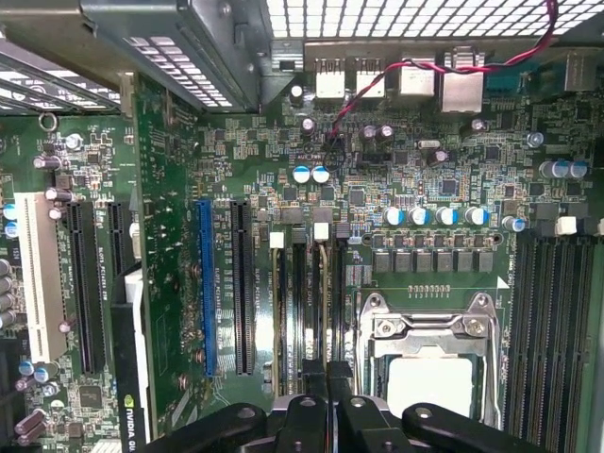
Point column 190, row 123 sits 7 inches from the camera.
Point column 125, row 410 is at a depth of 5 inches.
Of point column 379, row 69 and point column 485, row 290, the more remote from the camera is point column 485, row 290.
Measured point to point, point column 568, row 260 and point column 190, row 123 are 8 inches apart.
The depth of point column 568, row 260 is 7 inches.
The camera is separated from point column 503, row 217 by 7 inches.
